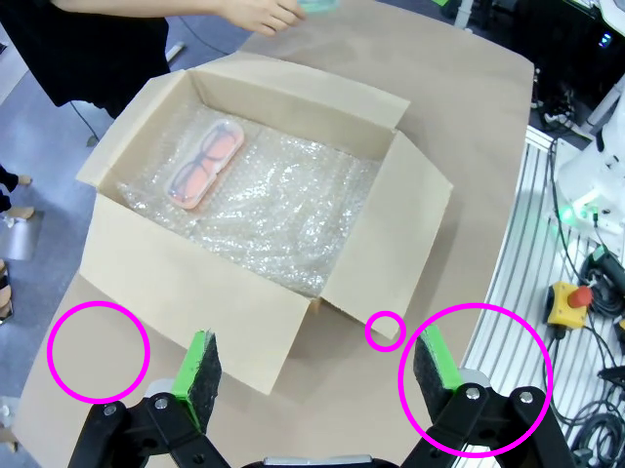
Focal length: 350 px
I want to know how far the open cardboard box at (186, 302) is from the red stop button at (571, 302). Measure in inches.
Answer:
The distance is about 25.7 inches.
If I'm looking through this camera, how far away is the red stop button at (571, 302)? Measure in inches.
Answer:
I'd estimate 20.9 inches.
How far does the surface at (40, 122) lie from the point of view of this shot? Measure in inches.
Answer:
Its depth is about 68.6 inches.
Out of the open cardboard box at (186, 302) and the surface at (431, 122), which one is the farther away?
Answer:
the surface at (431, 122)
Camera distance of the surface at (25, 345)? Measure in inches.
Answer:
It's roughly 48.4 inches from the lens.
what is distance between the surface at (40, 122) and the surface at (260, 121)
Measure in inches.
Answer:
It comes to 84.2 inches.
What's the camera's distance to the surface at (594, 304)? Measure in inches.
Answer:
Approximately 22.8 inches.
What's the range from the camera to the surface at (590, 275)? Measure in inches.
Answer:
It's roughly 23.5 inches from the lens.
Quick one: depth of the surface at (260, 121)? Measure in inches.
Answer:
I'd say 22.3 inches.
